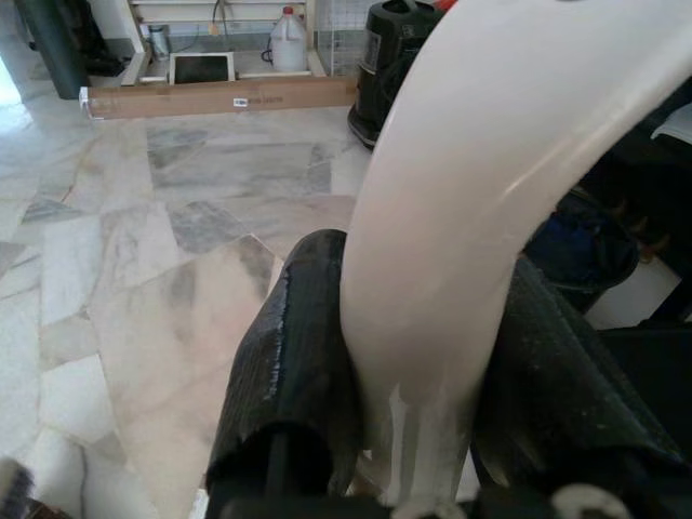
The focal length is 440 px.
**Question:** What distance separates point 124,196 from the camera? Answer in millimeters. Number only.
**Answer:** 1242

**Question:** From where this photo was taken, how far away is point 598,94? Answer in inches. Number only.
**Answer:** 2.9

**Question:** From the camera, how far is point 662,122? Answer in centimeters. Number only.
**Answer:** 69.1

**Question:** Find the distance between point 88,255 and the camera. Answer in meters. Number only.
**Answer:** 1.072

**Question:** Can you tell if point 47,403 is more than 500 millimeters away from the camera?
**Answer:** yes

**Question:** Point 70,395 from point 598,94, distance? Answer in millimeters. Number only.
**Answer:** 978

